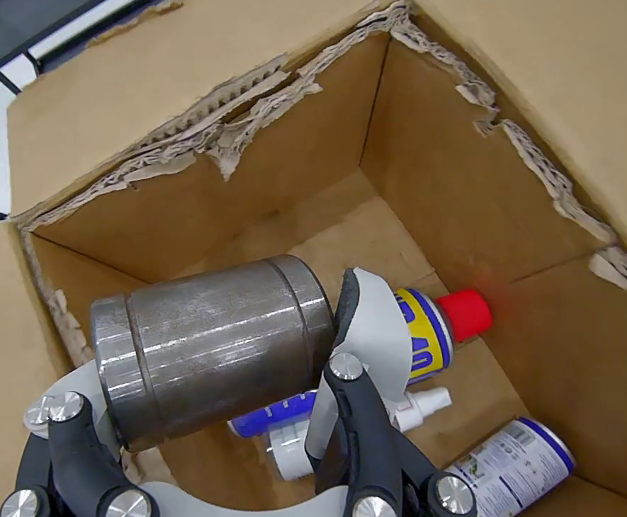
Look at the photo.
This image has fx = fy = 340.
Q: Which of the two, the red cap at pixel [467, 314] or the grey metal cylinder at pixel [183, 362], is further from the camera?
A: the red cap
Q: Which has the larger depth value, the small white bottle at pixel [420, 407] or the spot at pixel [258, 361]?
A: the small white bottle at pixel [420, 407]
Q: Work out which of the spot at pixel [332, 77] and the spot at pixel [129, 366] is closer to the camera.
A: the spot at pixel [129, 366]
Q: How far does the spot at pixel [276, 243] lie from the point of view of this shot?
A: 30.0 cm
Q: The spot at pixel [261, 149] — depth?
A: 20.6 cm
